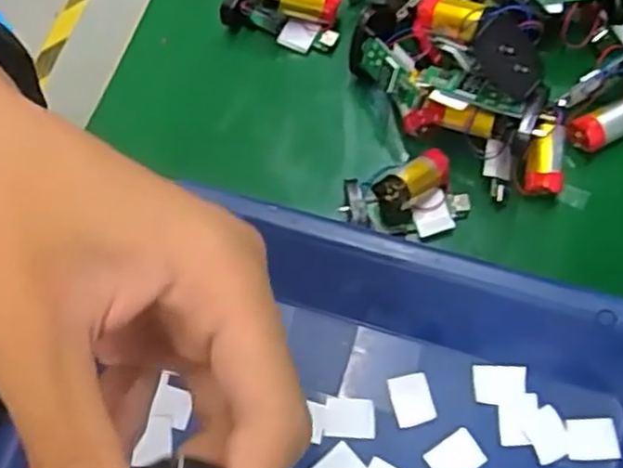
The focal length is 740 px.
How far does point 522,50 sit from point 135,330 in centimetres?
16.8

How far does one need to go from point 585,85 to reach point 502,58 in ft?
0.206

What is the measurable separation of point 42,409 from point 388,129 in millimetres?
222

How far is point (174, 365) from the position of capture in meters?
0.204

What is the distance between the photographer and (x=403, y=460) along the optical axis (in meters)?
0.283

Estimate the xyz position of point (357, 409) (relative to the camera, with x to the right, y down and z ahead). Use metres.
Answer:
(0.018, 0.070, 0.291)

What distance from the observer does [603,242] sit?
31.8cm

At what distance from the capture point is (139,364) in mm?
204

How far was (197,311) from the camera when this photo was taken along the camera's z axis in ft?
0.555

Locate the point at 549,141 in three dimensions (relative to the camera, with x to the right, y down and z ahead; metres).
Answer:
(0.097, -0.038, 0.301)

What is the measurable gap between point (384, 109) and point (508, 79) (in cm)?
7.6

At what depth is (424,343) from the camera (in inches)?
11.70

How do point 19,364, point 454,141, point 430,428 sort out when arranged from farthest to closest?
point 454,141 > point 430,428 > point 19,364

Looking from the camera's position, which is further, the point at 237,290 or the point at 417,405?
the point at 417,405

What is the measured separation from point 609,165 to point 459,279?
0.097 m

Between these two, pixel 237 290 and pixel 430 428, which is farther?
pixel 430 428

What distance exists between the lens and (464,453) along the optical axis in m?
0.281

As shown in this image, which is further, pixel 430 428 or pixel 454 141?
pixel 454 141

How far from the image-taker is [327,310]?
0.303 metres

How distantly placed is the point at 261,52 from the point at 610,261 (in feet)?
0.610

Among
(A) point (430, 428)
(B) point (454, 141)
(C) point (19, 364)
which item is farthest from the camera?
(B) point (454, 141)

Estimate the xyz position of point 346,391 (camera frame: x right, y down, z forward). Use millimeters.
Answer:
(14, 63, 294)

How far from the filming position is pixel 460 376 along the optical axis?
29.2 centimetres
